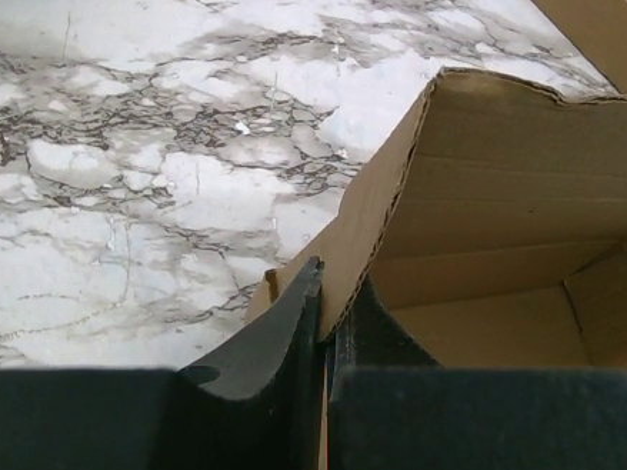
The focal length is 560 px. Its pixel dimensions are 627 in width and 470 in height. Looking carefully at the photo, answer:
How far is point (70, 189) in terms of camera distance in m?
0.262

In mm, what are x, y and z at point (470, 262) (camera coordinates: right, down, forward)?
(67, 11, 235)

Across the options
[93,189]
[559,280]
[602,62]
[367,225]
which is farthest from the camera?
[602,62]

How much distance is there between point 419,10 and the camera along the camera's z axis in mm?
373

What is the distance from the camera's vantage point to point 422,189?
140mm

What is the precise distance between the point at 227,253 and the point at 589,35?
31.4cm

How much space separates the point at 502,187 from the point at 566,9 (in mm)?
325

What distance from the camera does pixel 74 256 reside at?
0.250 meters

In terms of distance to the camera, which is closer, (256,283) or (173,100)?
(256,283)

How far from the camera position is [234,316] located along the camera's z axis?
25.6 centimetres

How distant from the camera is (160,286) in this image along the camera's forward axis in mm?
254

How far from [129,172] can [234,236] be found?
0.058 meters

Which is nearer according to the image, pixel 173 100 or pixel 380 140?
pixel 173 100

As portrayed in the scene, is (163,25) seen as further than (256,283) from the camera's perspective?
Yes

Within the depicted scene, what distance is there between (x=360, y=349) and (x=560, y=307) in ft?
0.777

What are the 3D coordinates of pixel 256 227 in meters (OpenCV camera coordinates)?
(-0.027, -0.004, 0.276)

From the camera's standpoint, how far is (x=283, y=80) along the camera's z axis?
31.8 centimetres

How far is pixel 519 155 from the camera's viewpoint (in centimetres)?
12.5

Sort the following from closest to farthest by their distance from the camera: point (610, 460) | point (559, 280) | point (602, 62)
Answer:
point (610, 460) → point (559, 280) → point (602, 62)

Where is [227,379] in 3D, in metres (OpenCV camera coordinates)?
(-0.011, 0.018, 0.074)

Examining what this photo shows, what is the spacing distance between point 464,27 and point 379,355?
13.76 inches

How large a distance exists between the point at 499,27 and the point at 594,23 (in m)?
0.070

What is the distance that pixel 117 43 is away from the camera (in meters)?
0.301
